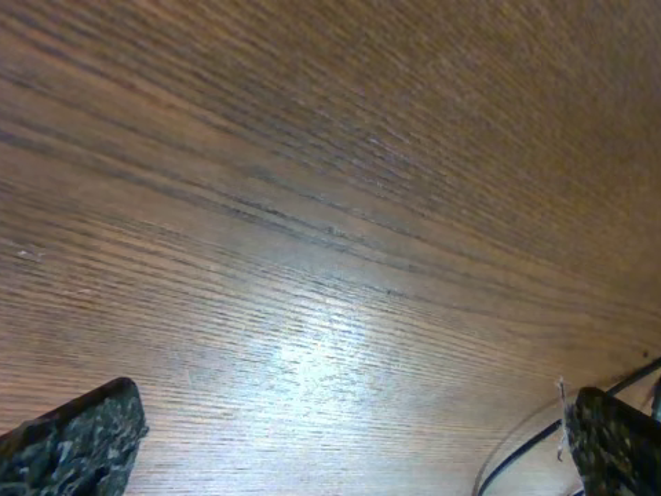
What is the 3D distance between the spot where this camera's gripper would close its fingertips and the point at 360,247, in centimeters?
5.5

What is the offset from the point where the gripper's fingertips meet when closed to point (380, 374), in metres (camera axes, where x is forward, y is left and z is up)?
(0.076, -0.013, -0.015)

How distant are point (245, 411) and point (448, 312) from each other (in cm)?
8.1

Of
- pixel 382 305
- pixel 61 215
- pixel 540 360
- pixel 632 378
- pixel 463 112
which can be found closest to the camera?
pixel 61 215

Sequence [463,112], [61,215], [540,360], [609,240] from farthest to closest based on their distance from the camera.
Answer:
[540,360] → [609,240] → [463,112] → [61,215]

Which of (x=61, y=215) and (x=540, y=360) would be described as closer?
(x=61, y=215)

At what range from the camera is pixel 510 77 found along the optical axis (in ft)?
0.419

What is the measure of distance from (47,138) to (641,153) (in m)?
0.193

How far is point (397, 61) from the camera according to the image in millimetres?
114

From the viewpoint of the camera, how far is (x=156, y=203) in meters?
0.110

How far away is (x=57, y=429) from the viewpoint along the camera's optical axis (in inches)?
2.85

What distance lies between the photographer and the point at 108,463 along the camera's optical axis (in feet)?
0.281

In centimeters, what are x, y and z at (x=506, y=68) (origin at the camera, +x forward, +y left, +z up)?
(12.5, -5.1, 5.2)

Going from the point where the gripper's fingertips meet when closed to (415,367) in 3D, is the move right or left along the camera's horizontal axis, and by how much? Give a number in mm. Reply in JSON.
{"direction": "right", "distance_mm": 27}

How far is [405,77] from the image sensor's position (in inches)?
4.59

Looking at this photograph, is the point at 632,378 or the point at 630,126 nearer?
the point at 630,126

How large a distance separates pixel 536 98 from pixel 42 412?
169 millimetres

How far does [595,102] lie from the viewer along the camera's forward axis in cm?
14.4

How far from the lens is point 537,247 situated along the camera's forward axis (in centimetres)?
16.9

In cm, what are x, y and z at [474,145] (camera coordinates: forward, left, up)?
(13.5, -4.5, 3.2)

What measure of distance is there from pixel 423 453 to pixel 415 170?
148 millimetres

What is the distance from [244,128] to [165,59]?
0.85 inches

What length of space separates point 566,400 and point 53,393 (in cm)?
24.5

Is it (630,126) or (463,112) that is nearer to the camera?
(463,112)

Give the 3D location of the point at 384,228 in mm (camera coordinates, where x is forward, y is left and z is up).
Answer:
(138, -17, 6)

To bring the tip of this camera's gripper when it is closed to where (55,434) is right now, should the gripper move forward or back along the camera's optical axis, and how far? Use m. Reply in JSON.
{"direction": "back", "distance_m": 0.023}

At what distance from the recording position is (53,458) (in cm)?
7.1
